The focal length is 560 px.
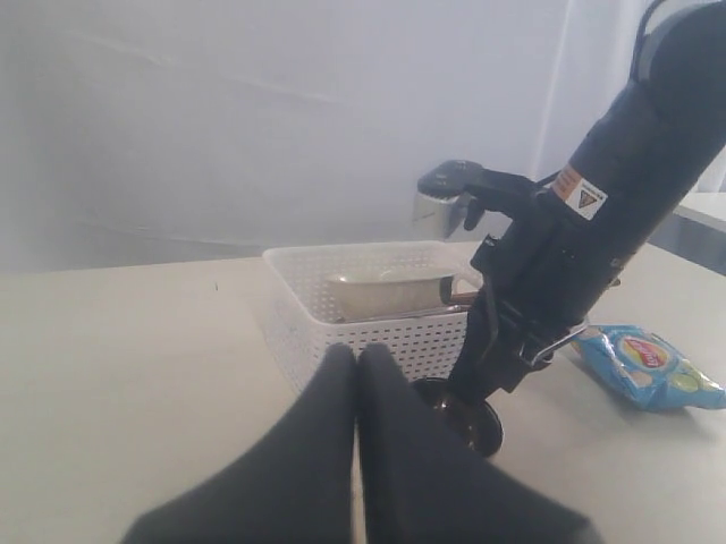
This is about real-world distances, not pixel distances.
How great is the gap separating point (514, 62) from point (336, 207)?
0.419 meters

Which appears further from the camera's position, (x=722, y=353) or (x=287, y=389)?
(x=722, y=353)

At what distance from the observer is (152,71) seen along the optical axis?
0.754 metres

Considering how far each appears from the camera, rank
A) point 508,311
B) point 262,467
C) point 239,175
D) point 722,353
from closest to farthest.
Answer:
point 262,467 → point 508,311 → point 722,353 → point 239,175

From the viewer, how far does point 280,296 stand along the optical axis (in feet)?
1.656

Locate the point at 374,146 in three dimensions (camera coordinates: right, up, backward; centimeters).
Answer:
(2.3, 17.2, -95.5)

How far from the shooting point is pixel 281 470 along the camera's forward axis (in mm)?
68

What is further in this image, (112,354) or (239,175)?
(239,175)

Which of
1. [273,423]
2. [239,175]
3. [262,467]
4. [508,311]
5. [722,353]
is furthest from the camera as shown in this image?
[239,175]

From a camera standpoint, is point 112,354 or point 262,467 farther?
point 112,354

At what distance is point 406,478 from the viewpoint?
0.066 m

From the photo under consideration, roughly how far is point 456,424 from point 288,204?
2.000 ft

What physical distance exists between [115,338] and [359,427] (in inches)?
19.27

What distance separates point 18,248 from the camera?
0.773m

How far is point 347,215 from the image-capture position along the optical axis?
0.986 m

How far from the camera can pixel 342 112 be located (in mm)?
902

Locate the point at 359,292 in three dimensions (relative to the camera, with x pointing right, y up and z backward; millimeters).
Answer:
(-2, -41, -503)

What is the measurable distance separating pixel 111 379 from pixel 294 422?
0.445 metres

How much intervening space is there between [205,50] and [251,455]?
2.584ft

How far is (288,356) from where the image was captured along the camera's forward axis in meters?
0.506

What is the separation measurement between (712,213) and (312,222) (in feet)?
3.635

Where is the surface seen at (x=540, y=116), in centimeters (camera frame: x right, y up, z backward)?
(35.2, 25.7, -110.1)

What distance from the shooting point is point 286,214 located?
931 millimetres
